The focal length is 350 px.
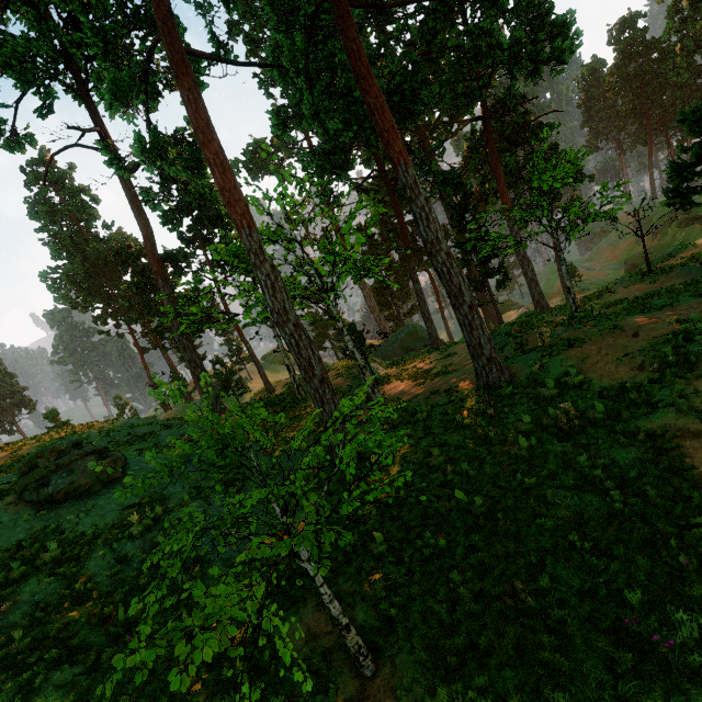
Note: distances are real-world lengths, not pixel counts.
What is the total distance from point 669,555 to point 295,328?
10.3 m

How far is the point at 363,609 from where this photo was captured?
6.98 meters

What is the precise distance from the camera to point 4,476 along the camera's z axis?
1411cm

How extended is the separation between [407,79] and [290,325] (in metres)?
18.3

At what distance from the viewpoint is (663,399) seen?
8.78 metres

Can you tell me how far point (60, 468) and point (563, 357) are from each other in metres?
17.8

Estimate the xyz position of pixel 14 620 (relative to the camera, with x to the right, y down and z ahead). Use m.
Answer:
(-7.78, 6.23, 8.12)

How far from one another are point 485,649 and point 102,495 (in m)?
12.2

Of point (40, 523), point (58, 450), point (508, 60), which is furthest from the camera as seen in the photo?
point (508, 60)

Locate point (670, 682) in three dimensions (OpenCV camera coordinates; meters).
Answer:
(3.81, 3.95, 4.18)

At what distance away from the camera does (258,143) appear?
49625 millimetres

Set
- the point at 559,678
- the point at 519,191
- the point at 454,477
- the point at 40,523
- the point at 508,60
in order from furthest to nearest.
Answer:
the point at 519,191 > the point at 508,60 > the point at 40,523 > the point at 454,477 > the point at 559,678

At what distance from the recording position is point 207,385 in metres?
22.9

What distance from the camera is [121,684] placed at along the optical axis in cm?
611

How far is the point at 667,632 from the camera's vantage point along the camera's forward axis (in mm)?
4453

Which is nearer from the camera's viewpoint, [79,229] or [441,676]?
[441,676]

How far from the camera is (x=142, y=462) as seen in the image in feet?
44.1

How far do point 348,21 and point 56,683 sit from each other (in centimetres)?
1943

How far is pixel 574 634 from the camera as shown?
5.03 meters

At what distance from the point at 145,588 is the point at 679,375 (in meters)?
14.9

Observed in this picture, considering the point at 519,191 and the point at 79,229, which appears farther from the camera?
the point at 79,229

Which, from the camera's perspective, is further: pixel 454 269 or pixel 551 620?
pixel 454 269

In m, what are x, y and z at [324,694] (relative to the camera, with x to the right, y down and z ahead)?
(-0.43, 5.56, 5.68)
